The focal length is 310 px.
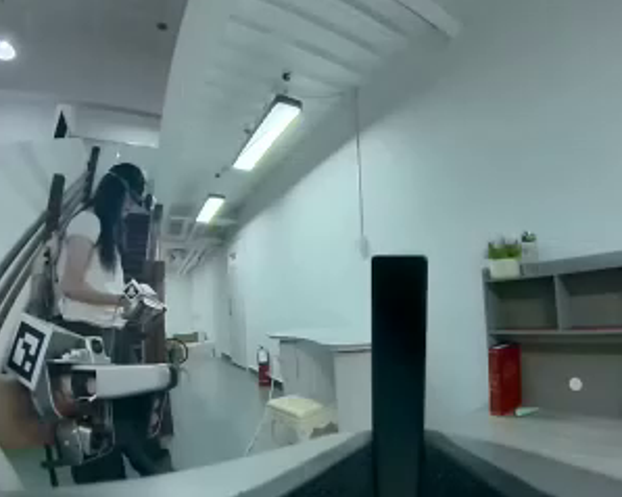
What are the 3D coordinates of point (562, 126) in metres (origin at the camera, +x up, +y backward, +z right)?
(0.517, -0.948, 0.962)

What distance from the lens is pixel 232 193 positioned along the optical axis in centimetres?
423.3

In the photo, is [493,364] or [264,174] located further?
[264,174]

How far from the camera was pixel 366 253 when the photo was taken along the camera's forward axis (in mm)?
2043

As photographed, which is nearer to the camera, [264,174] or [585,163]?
[585,163]

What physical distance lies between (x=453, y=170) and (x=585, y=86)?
0.724 meters

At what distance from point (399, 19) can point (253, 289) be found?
3231 millimetres

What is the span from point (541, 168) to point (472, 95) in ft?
1.888

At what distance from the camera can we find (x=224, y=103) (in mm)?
2512

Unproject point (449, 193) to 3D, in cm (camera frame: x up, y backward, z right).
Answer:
(28.9, -146.3, 68.2)

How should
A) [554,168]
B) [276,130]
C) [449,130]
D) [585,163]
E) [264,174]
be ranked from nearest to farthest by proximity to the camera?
[585,163] < [554,168] < [449,130] < [276,130] < [264,174]

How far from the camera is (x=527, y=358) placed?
100.3 cm

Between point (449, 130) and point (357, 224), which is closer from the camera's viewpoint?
point (449, 130)

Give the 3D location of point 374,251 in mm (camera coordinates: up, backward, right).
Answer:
(-18, -1962, 395)

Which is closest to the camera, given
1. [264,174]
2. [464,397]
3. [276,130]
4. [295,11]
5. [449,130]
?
[464,397]

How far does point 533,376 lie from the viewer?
97.0 centimetres

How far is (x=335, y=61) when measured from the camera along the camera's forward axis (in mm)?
2059

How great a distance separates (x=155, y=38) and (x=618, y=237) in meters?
4.305

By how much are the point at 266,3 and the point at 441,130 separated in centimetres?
124.8

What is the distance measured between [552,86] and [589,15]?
0.377 meters

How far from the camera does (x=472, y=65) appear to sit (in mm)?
1363

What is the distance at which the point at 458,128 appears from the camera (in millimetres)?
1435

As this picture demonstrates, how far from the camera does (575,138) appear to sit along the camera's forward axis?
2.956 ft
